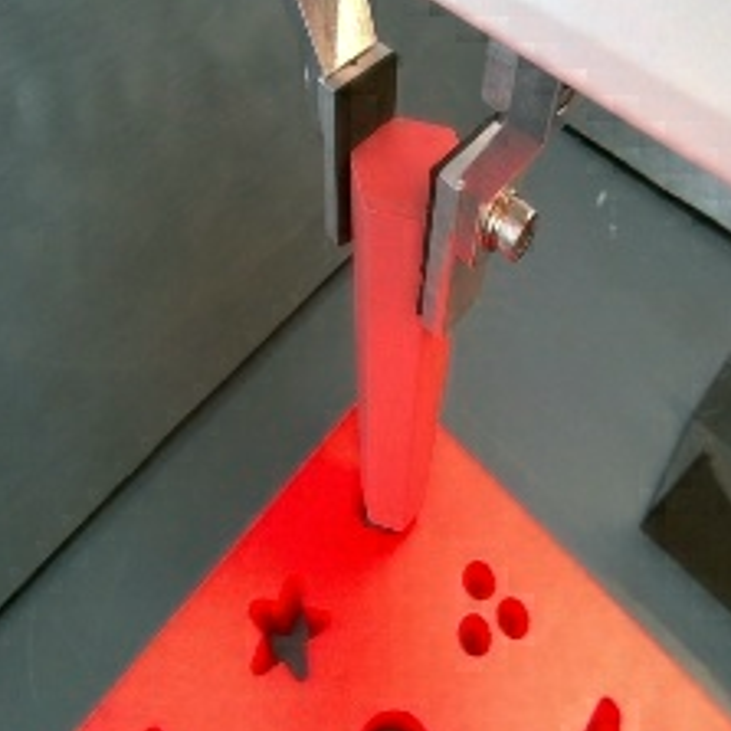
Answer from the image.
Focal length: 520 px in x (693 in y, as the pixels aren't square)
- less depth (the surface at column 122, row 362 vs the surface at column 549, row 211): the surface at column 122, row 362
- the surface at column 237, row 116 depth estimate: 14 inches
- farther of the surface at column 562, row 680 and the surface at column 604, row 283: the surface at column 604, row 283
